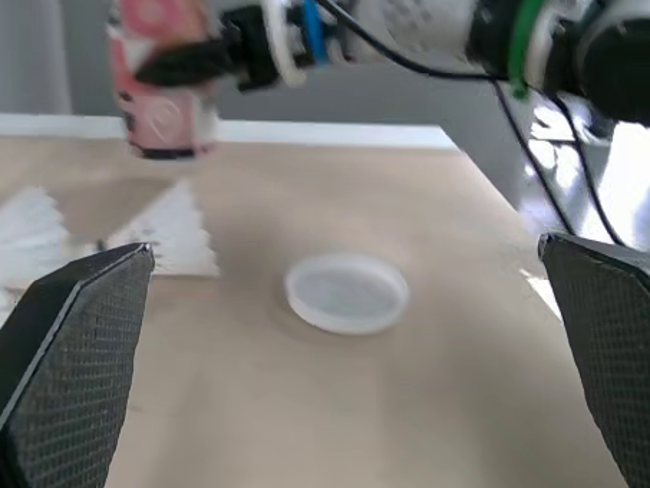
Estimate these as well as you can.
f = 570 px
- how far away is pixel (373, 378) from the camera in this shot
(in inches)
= 10.4
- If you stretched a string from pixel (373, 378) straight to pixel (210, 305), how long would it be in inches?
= 3.9
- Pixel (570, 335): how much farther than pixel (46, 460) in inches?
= 1.3
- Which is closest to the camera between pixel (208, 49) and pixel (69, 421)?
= pixel (69, 421)
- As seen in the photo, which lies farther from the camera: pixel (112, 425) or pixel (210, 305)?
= pixel (210, 305)
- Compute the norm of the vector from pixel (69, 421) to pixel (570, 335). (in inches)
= 3.1
